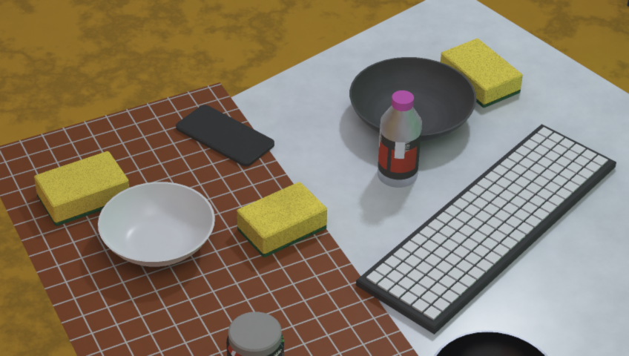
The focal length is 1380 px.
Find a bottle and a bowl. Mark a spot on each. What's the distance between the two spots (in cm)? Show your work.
Bottle: at (400, 142), depth ≈ 191.2 cm
Bowl: at (156, 223), depth ≈ 190.0 cm
Offset across the image ≈ 35.4 cm
Depth offset = 191.2 − 190.0 = 1.2 cm
Straight-line distance = √(offset across the image² + depth offset²) = √(35.4² + 1.2²) = 35.4 cm
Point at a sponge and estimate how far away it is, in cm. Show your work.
Pixel: (80, 188)
Edges: (41, 202), (123, 173)
Size in pixels = √((123 − 41)² + (202 − 173)²) = 87 px
Real size ≈ 11.9 cm
Depth = focal length × real size / size in pixels = 1380 × 11.9 / 87 = 188.8 cm
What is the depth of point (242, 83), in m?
3.21
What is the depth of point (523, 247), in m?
1.86
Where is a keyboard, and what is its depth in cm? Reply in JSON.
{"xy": [485, 228], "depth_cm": 188.3}
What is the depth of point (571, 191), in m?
1.94
